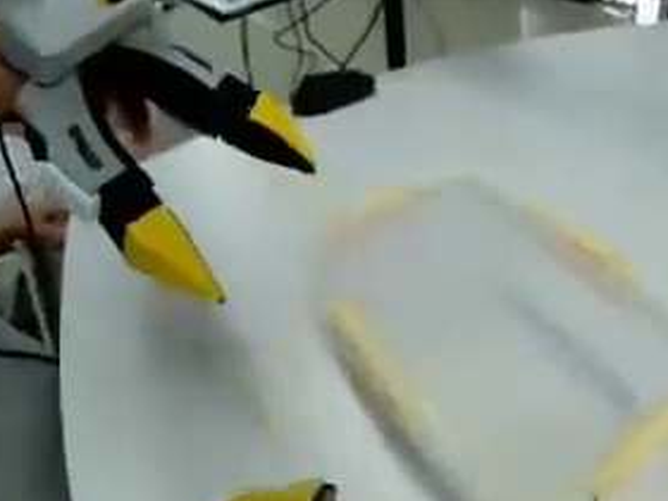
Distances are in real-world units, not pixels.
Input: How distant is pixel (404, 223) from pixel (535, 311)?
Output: It comes to 0.125m.
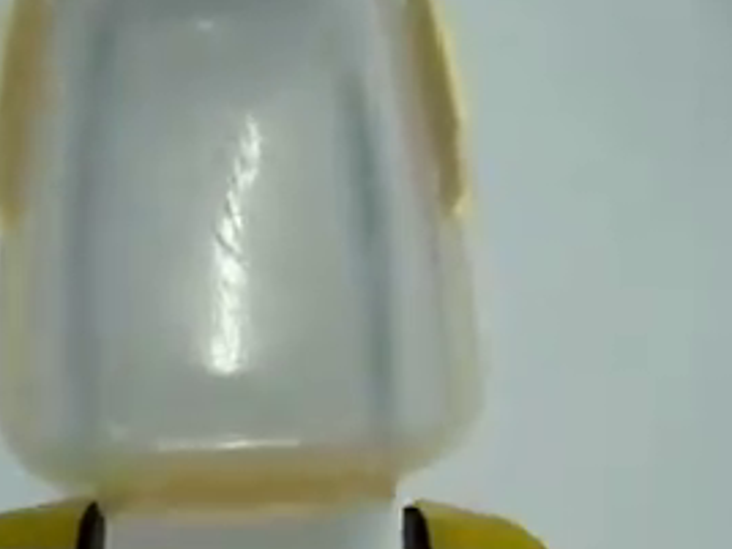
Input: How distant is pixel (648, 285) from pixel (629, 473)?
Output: It comes to 0.079m.
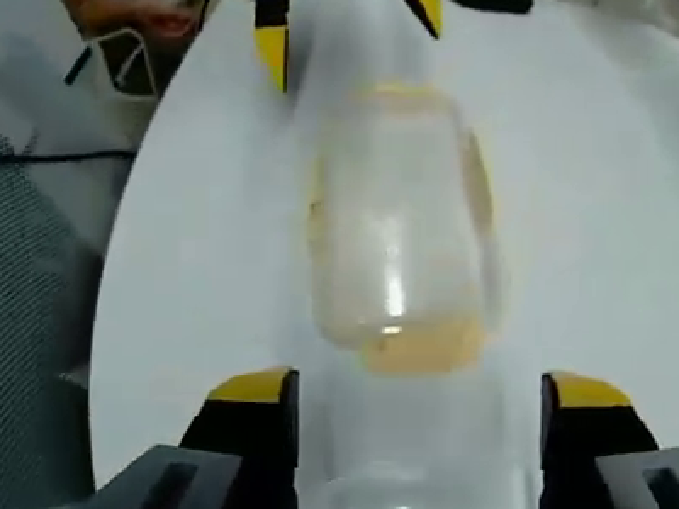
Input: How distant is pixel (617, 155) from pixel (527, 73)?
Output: It comes to 0.111m.
